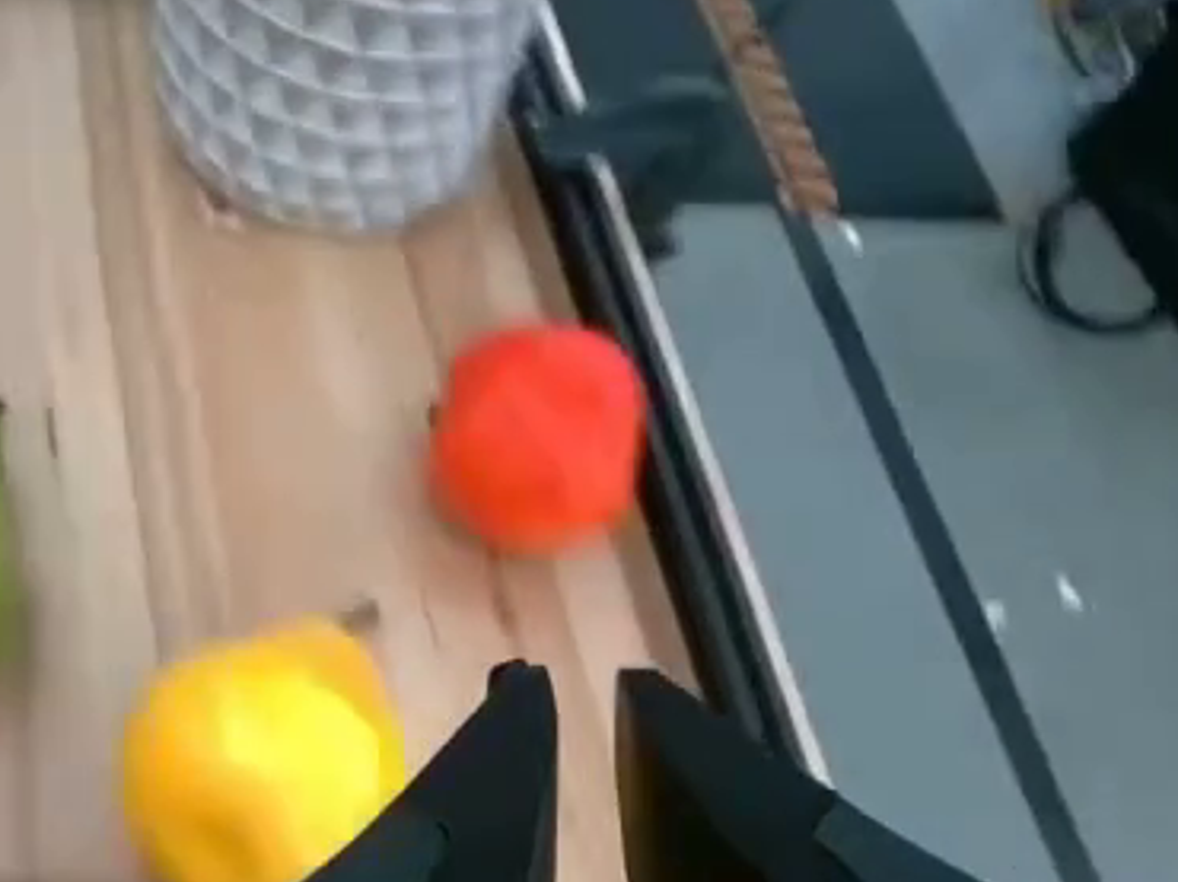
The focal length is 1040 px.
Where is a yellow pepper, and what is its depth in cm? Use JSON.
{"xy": [262, 733], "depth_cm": 24.9}
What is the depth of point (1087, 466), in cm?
175.7
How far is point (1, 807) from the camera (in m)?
0.280
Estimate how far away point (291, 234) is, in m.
0.389
